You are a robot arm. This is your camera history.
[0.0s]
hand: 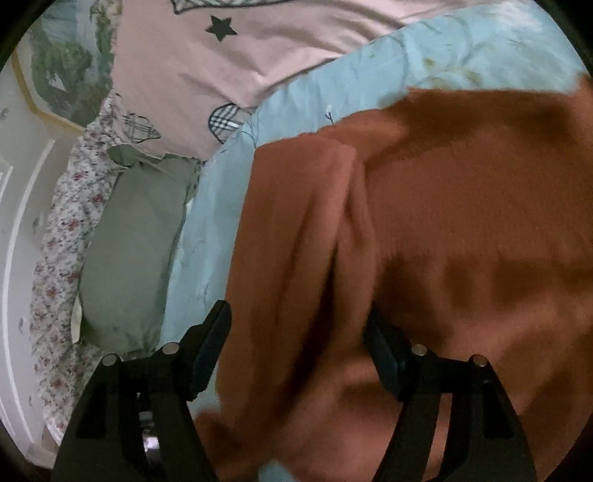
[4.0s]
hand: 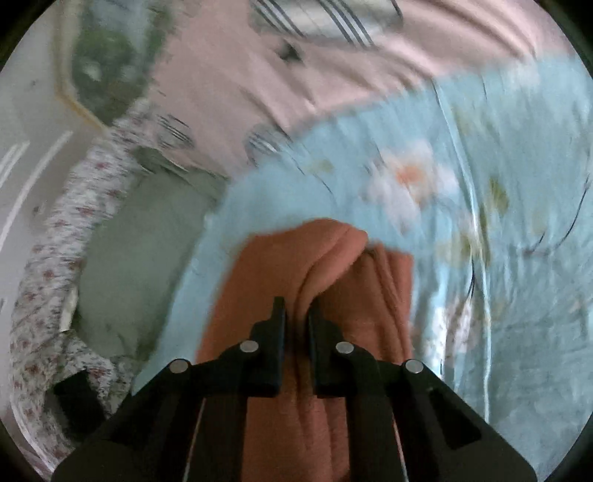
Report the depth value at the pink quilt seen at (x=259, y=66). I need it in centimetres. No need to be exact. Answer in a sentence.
The pink quilt seen at (x=259, y=66) appears at a camera distance of 29 cm.
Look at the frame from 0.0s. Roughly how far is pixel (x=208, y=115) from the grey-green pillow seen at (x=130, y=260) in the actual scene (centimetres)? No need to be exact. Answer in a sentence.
Measured in 3D, the distance from pixel (x=208, y=115) to the grey-green pillow seen at (x=130, y=260) is 41 cm.
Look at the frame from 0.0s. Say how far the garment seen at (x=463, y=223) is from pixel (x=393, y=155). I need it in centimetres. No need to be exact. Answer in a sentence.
Pixel (x=393, y=155) lies at a distance from the garment seen at (x=463, y=223) of about 7 cm.
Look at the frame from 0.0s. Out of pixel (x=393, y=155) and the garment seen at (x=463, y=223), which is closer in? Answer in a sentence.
When pixel (x=393, y=155) and the garment seen at (x=463, y=223) are compared by distance to the camera, the closer is the garment seen at (x=463, y=223).
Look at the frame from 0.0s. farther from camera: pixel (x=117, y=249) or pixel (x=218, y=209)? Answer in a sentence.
Out of pixel (x=117, y=249) and pixel (x=218, y=209), the one further from the camera is pixel (x=117, y=249).
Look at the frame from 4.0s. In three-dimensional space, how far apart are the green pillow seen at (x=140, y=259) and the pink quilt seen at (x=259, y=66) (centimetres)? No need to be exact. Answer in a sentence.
Taking depth into account, the green pillow seen at (x=140, y=259) and the pink quilt seen at (x=259, y=66) are 51 cm apart.
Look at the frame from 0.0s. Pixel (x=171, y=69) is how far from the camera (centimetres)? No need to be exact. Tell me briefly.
Pixel (x=171, y=69) is at a depth of 25 cm.
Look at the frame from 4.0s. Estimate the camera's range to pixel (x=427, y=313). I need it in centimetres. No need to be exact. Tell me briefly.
The camera depth at pixel (x=427, y=313) is 15 cm.
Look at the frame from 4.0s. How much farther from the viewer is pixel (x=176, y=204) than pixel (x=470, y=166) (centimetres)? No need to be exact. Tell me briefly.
The extra depth of pixel (x=176, y=204) over pixel (x=470, y=166) is 40 cm.
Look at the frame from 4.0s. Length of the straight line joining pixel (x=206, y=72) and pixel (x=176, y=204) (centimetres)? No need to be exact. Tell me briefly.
As the crow flies, pixel (x=206, y=72) to pixel (x=176, y=204) is 36 cm.
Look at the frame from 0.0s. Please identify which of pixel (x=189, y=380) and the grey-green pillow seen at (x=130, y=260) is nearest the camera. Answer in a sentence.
Depth-wise, of pixel (x=189, y=380) and the grey-green pillow seen at (x=130, y=260), the nearer is pixel (x=189, y=380).
